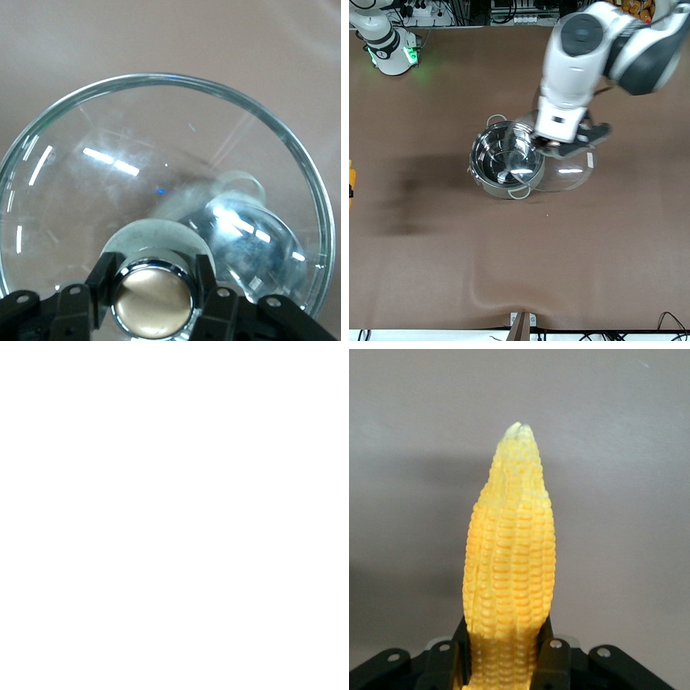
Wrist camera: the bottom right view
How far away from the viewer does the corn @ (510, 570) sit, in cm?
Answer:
11.7 centimeters.
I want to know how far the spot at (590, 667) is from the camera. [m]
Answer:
0.106 meters.
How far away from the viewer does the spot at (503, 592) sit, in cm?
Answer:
11.7 centimeters.
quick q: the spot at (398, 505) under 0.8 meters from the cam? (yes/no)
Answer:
Yes.
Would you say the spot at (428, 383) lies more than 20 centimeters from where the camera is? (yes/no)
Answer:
Yes.
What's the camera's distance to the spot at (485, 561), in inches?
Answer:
4.7 inches.
